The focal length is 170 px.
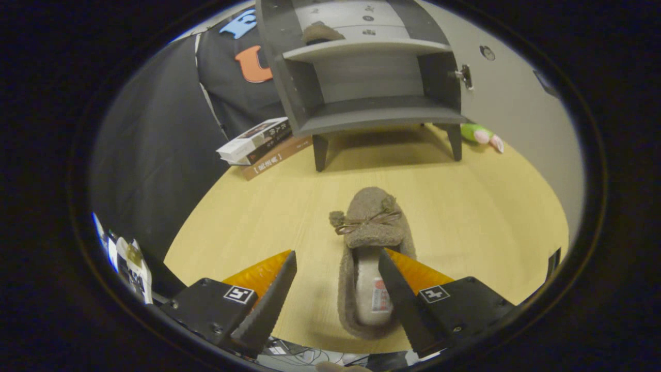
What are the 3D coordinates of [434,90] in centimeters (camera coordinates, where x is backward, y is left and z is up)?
(-32.5, -27.2, 32.4)

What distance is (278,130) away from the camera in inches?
18.89

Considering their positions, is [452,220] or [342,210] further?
[342,210]

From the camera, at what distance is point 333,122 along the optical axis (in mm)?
298

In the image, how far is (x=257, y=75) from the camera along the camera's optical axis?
1.780ft

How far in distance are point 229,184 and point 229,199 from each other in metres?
0.112

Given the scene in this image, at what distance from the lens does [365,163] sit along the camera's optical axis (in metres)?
0.404

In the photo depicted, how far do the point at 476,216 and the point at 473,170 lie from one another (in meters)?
0.167

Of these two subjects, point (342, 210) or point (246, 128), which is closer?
point (342, 210)

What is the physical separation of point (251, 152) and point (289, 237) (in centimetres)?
32.6

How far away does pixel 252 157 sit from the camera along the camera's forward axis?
44.2 centimetres

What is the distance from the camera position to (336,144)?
515 mm

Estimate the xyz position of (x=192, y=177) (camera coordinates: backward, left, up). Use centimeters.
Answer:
(-69.2, 80.3, 9.7)

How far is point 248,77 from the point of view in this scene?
0.547 m

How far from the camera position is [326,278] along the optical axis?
7.46 inches

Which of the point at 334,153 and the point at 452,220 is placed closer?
the point at 452,220

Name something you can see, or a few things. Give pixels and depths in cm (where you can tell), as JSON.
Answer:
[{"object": "brown fuzzy slipper", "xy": [370, 227]}, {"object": "grey shoe cabinet", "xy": [369, 111], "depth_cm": 31.8}]

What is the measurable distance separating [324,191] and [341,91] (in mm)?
378
